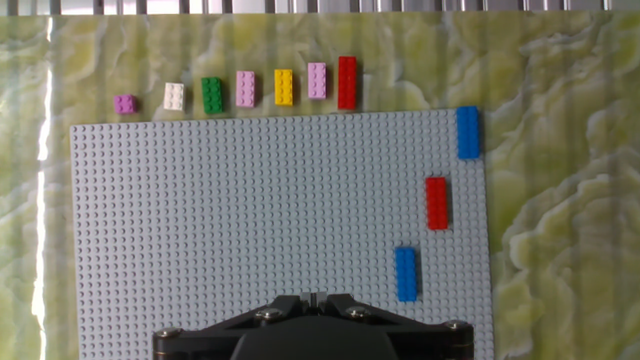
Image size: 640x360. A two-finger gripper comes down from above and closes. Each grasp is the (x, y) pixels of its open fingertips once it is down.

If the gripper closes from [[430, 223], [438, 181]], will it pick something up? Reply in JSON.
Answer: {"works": false, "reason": "too_narrow"}

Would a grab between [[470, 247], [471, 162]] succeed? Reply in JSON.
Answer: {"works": false, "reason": "misses"}

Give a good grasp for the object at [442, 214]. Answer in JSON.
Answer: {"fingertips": [[412, 203], [455, 201]]}

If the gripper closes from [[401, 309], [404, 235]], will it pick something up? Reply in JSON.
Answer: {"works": true}

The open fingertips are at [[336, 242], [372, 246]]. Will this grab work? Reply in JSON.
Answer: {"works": false, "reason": "misses"}

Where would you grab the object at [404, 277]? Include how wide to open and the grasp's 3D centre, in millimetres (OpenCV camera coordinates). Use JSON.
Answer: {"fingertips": [[382, 271], [424, 272]], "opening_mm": 38, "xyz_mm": [74, 88, 414]}

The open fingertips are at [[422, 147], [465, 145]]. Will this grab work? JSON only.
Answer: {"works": false, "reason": "finger_hits_object"}

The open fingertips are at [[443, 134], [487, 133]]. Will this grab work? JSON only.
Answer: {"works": true}

